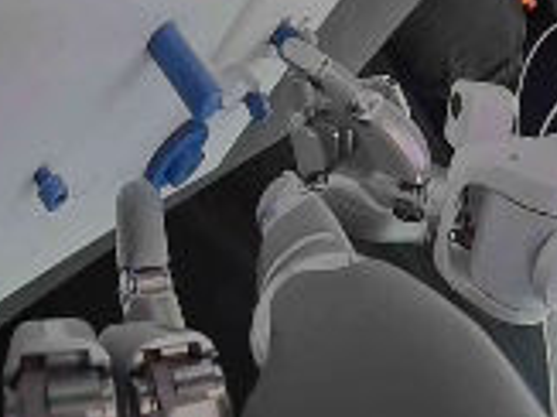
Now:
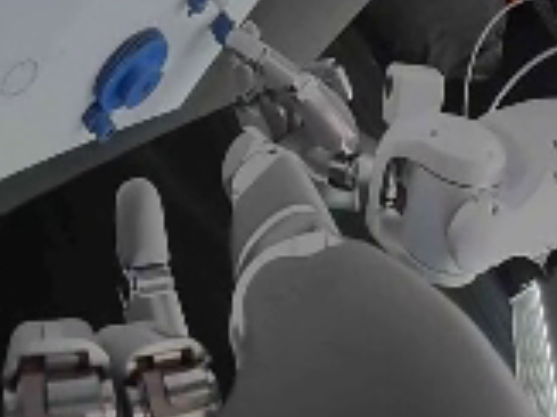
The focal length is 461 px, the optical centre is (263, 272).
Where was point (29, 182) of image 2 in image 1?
[86, 254]
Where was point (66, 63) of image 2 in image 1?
[123, 165]
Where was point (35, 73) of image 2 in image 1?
[98, 177]
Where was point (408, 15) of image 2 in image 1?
[428, 38]
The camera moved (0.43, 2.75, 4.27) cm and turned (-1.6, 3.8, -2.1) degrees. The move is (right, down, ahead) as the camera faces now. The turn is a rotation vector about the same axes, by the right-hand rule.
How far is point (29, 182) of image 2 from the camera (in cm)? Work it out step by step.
Match in image 1: (86, 254)
Lens distortion: too large to triangulate
Estimated depth ≈ 33.5 cm
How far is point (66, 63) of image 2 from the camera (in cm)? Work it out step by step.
Match in image 1: (123, 165)
Lens distortion: too large to triangulate
Estimated depth ≈ 24.0 cm
